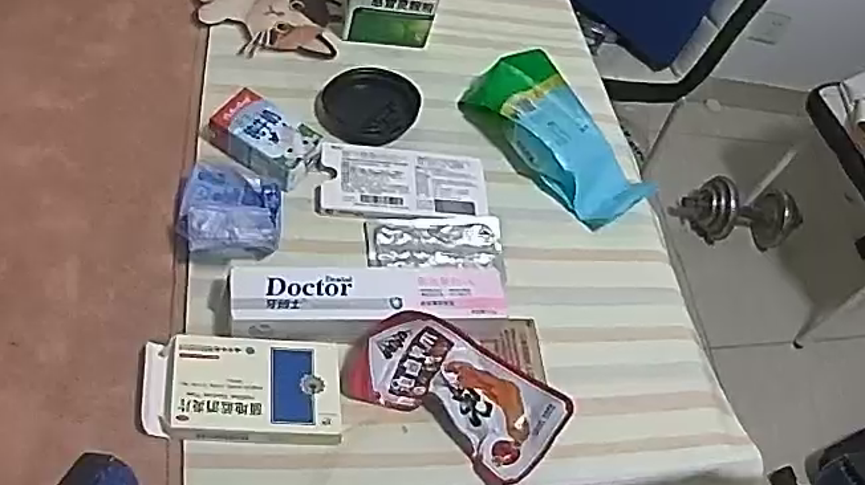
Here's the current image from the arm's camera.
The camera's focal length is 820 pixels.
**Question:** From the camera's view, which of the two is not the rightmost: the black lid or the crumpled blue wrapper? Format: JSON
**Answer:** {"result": "the crumpled blue wrapper"}

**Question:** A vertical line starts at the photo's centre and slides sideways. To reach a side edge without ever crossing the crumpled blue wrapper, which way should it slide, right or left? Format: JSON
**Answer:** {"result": "right"}

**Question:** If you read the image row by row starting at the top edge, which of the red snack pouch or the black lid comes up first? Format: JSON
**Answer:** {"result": "the black lid"}

